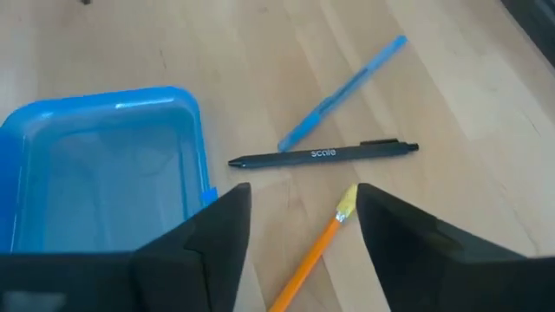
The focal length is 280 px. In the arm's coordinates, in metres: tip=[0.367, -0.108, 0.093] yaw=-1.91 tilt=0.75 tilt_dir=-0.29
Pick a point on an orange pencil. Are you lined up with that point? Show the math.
Orange pencil: pixel (311, 251)
Going straight down, the gripper lands at: (299, 236)
Offset right in the image ≈ 0.008 m
Offset up in the image ≈ -0.012 m
Image right, in the arm's axes = (cos(yaw), sin(yaw)) = (cos(-1.91), sin(-1.91)) = (-0.333, -0.943)
Image up, in the arm's axes = (-sin(yaw), cos(yaw)) = (0.943, -0.333)
Move = offset right · image right + offset up · image up = 0.008 · (-0.333, -0.943) + (-0.012) · (0.943, -0.333) = (-0.014, -0.004) m
Goal = tip + move = (0.367, -0.108) + (-0.014, -0.004) = (0.353, -0.112) m
Length of the move = √((-0.014)² + (-0.004)²) = 0.015 m
Lined up (within 0.02 m)? 0.015 < 0.02, so yes
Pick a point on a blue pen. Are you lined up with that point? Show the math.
Blue pen: pixel (348, 87)
Going straight down, the gripper lands at: (299, 236)
Offset right in the image ≈ 0.045 m
Offset up in the image ≈ 0.124 m
Image right, in the arm's axes = (cos(yaw), sin(yaw)) = (cos(-1.91), sin(-1.91)) = (-0.333, -0.943)
Image up, in the arm's axes = (-sin(yaw), cos(yaw)) = (0.943, -0.333)
Move = offset right · image right + offset up · image up = 0.045 · (-0.333, -0.943) + 0.124 · (0.943, -0.333) = (0.102, -0.084) m
Goal = tip + move = (0.367, -0.108) + (0.102, -0.084) = (0.469, -0.192) m
Length of the move = √(0.102² + (-0.084)²) = 0.132 m
Lined up (within 0.02 m)? 0.132 ≥ 0.02, so no
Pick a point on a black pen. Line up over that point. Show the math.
Black pen: pixel (324, 154)
Going straight down, the gripper lands at: (299, 236)
Offset right in the image ≈ 0.021 m
Offset up in the image ≈ 0.058 m
Image right, in the arm's axes = (cos(yaw), sin(yaw)) = (cos(-1.91), sin(-1.91)) = (-0.333, -0.943)
Image up, in the arm's axes = (-sin(yaw), cos(yaw)) = (0.943, -0.333)
Move = offset right · image right + offset up · image up = 0.021 · (-0.333, -0.943) + 0.058 · (0.943, -0.333) = (0.048, -0.039) m
Goal = tip + move = (0.367, -0.108) + (0.048, -0.039) = (0.415, -0.147) m
Length of the move = √(0.048² + (-0.039)²) = 0.062 m
Lined up to begin with (within 0.02 m)? 0.062 ≥ 0.02, so no
